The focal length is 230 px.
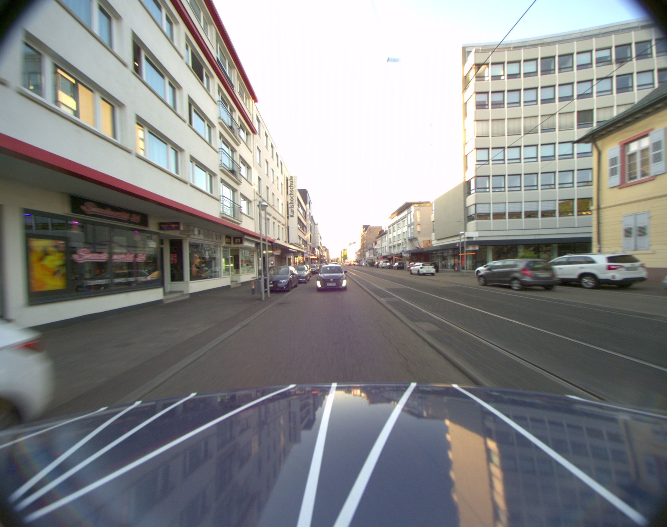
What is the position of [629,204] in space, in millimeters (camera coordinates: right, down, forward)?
(16186, -3403, 12884)

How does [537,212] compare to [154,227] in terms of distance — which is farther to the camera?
[537,212]

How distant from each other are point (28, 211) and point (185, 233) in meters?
4.95

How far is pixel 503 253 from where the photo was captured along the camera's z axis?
33606 mm

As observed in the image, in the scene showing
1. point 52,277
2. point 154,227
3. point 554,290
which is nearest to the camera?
point 52,277

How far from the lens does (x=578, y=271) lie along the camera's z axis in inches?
463

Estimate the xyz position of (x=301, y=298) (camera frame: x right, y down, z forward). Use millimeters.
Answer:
(-1605, 1556, 11255)

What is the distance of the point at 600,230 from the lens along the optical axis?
1434 cm

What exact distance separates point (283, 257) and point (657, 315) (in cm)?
2822

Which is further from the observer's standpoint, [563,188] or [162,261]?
[563,188]

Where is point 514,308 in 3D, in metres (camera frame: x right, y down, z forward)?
(5.72, 1.34, 7.49)

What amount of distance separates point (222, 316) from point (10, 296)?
14.0 ft

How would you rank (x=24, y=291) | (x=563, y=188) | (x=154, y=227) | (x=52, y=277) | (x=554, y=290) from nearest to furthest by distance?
(x=24, y=291), (x=52, y=277), (x=154, y=227), (x=554, y=290), (x=563, y=188)

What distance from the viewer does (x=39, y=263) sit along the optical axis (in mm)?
5391

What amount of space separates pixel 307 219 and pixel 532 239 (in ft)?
149

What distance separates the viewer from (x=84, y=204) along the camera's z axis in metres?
6.17

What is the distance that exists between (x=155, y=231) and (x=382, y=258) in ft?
221

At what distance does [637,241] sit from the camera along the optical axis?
12642 mm

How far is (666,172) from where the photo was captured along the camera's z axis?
37.5 feet

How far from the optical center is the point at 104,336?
220 inches

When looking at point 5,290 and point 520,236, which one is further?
point 520,236

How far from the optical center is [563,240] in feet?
82.6

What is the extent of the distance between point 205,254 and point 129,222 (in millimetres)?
6219
